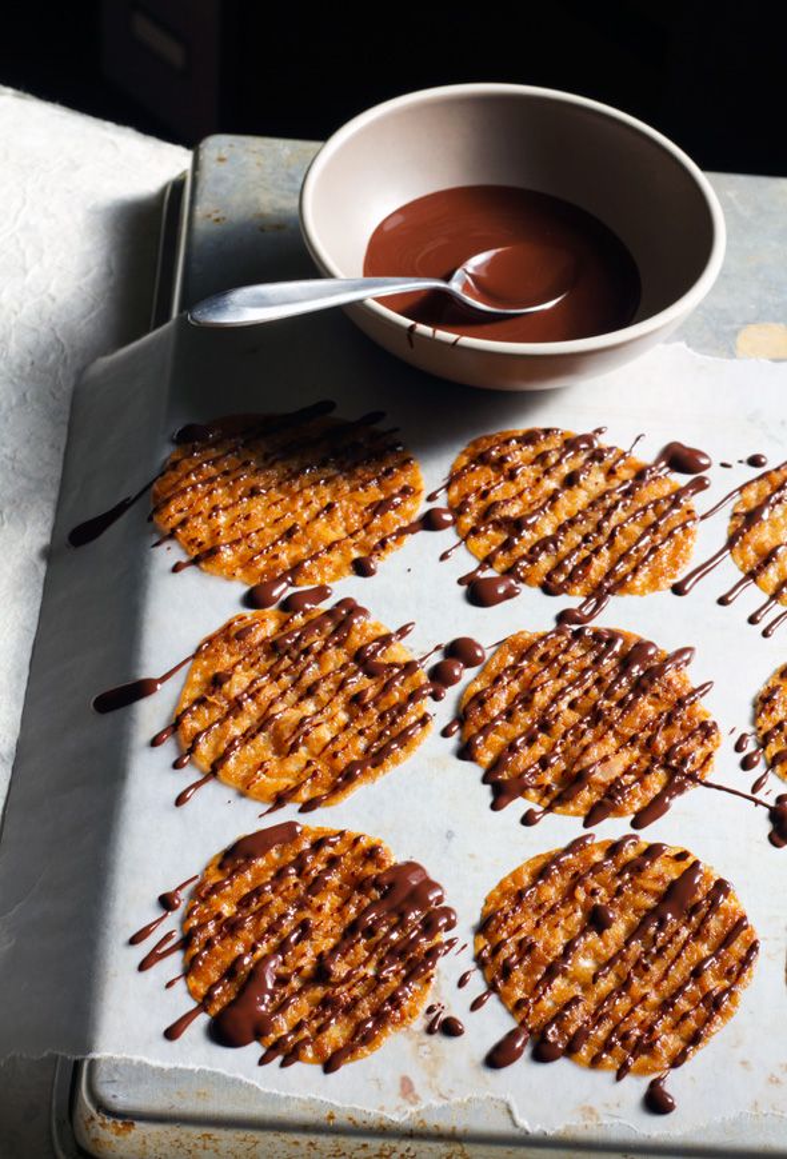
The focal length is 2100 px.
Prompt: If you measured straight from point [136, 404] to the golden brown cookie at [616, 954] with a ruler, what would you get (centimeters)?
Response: roughly 27.2 cm

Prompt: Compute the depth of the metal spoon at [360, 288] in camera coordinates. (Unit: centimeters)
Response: roughly 71.5 cm

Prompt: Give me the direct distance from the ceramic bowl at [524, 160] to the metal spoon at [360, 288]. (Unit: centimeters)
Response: roughly 11.2 cm

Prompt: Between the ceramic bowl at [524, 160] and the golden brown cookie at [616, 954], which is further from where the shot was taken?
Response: the ceramic bowl

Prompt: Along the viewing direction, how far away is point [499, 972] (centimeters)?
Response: roughly 64.6 cm

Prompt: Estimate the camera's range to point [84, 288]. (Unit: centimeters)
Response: roughly 84.9 cm

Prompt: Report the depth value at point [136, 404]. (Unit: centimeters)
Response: roughly 77.5 cm

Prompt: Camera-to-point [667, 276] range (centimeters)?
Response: roughly 75.5 cm

